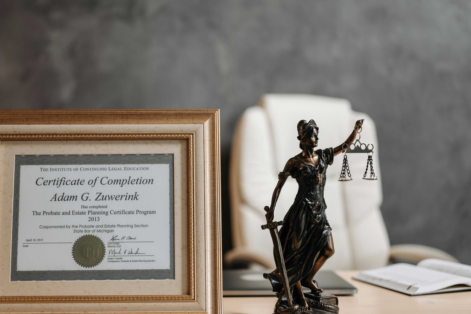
### How much jaw opening does the gold embossed seal require?
roughly 5.5 centimeters

### Is the certificate paper small enough across to fit a 50 centimeters opening? (yes/no)
yes

### Which of the laptop and the framed certificate is the camera farther from?
the laptop

